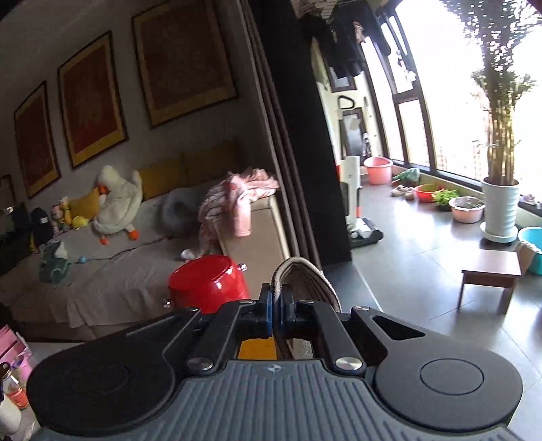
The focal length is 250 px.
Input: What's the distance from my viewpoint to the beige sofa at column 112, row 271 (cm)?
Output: 125.0
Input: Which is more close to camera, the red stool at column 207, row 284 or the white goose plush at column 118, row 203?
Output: red stool
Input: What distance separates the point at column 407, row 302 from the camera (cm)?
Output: 114.2
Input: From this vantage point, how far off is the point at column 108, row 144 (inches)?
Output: 64.5
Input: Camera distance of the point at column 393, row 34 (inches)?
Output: 77.9
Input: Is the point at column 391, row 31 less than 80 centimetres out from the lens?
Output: No
